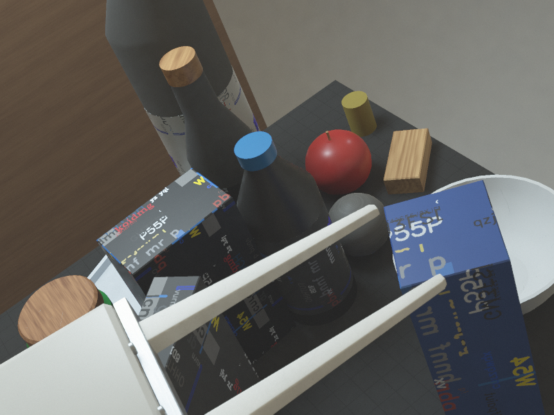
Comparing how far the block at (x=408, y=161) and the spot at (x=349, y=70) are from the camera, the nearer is the block at (x=408, y=161).
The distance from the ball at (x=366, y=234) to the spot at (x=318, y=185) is one hundred one millimetres.
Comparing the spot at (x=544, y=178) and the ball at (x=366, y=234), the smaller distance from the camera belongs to the ball at (x=366, y=234).
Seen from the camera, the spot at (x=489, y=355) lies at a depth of five hundred eighty-two millimetres.
